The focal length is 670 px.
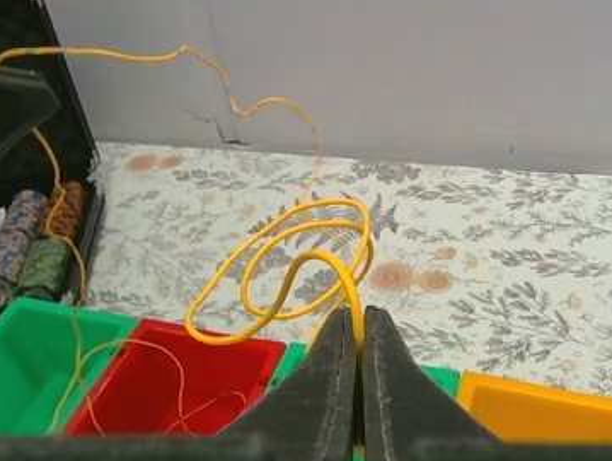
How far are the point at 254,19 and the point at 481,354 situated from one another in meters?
0.43

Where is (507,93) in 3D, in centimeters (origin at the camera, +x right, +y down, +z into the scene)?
(20.6, -14.0, 67.0)

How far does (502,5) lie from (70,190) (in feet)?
1.58

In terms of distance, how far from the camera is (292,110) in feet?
2.56

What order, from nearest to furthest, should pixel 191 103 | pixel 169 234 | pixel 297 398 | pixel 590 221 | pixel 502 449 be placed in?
pixel 502 449
pixel 297 398
pixel 590 221
pixel 169 234
pixel 191 103

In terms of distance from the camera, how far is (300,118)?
78.3 centimetres

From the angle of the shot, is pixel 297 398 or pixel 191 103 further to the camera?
pixel 191 103

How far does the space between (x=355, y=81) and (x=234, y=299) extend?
0.27m

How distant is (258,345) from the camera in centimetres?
46.7

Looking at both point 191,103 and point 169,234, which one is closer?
point 169,234

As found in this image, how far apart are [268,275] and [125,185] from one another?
0.867 feet

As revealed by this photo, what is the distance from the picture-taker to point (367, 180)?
73.2 cm

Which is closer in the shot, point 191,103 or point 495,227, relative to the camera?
point 495,227

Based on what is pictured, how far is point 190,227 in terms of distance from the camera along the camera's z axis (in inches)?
28.42

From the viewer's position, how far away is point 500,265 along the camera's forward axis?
0.59 m

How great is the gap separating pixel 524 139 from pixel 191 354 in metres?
0.42

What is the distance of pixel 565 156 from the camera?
690 mm

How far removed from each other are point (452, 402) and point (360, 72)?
65.6 cm

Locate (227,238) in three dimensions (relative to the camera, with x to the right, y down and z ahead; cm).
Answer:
(-7.9, 0.8, 69.7)

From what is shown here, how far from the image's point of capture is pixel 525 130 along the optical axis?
2.260 feet

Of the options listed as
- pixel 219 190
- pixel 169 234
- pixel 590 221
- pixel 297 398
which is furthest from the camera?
pixel 219 190

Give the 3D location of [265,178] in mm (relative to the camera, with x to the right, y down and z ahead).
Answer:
(-45, -59, 768)

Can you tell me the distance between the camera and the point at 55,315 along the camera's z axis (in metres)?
0.53
